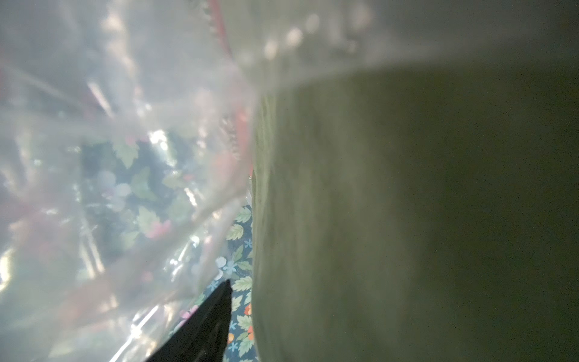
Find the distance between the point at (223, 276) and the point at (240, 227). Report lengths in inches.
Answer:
About 6 in apart.
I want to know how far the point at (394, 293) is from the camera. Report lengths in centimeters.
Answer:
5 cm from the camera.
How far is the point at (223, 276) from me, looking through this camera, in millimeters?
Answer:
Looks like 614 mm.
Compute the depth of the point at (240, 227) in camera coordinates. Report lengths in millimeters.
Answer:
Looks like 603 mm.
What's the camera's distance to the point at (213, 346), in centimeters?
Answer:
That's 8 cm.
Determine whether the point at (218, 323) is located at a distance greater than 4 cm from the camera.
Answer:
Yes
